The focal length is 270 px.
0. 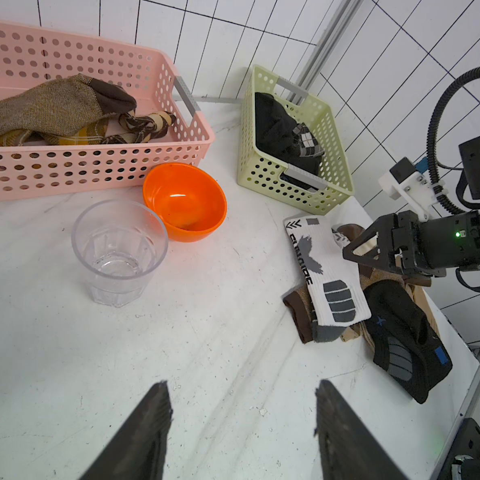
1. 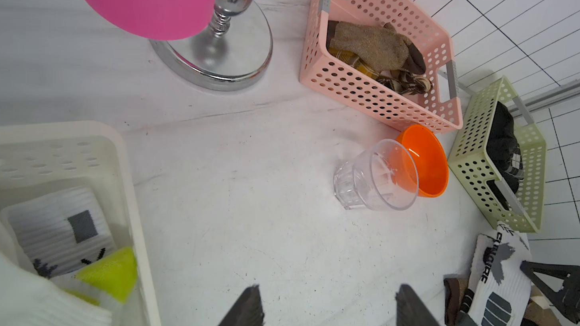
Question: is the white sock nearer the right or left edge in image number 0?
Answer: Right

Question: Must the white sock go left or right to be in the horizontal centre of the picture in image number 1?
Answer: Right

